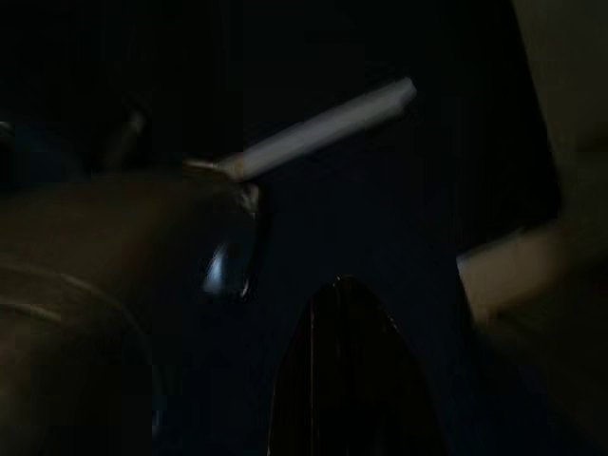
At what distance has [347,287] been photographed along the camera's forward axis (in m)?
0.094

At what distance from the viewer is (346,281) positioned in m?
0.097
